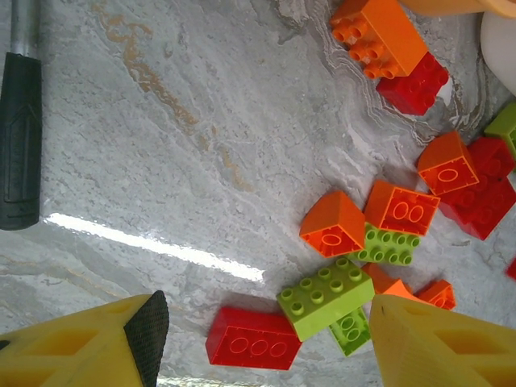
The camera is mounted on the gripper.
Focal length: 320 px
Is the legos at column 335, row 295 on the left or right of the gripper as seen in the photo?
Right.
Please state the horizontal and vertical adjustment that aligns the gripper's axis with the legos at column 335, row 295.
4.8 cm to the right, 8.5 cm down.
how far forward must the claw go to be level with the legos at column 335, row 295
Approximately 9.8 cm.
